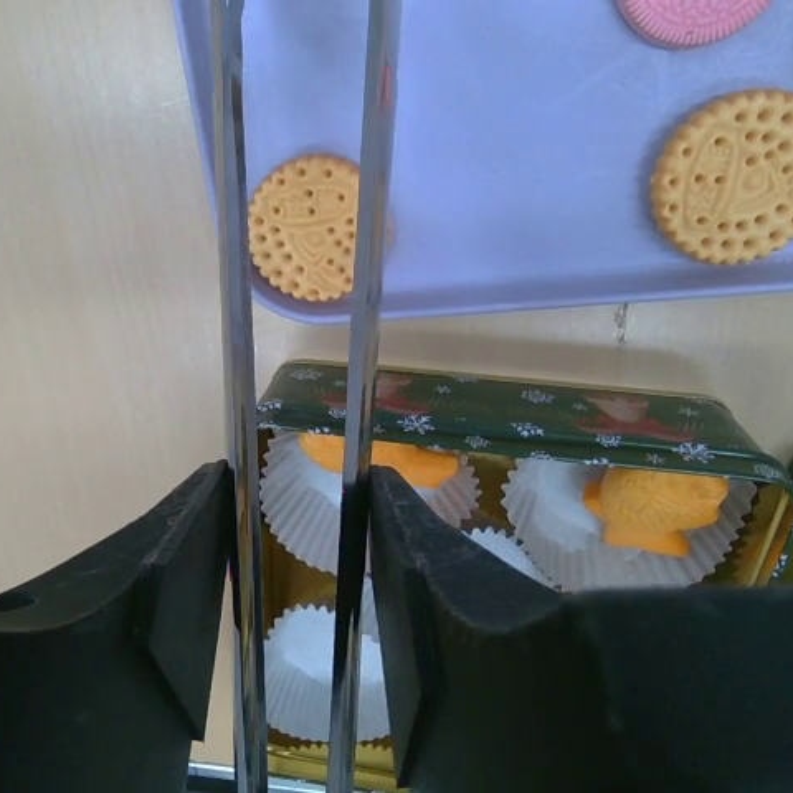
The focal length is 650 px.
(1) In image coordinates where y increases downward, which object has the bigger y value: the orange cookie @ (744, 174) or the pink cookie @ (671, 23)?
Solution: the orange cookie
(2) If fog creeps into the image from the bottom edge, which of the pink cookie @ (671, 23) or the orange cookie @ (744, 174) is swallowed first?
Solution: the orange cookie
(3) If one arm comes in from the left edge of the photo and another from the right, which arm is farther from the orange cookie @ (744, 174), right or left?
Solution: left
